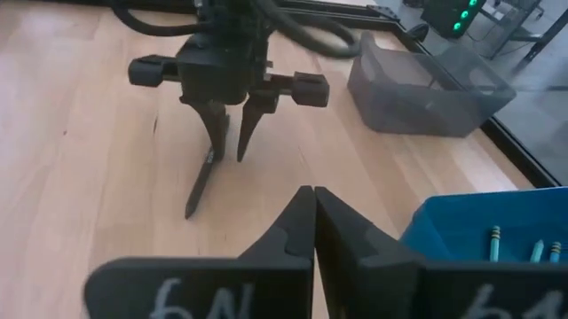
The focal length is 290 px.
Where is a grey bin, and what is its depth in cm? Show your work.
Pixel: (406, 105)
Edge pixels: (349, 79), (509, 101)
Apparent size = √((509 - 349)² + (101 - 79)²) = 162 px
Physical size ≈ 21.6 cm
Distance from the camera = focal length × physical size / apparent size = 290 × 21.6 / 162 = 38.7 cm
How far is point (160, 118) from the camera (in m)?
0.340
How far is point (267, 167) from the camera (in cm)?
32.3
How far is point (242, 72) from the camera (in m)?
0.214
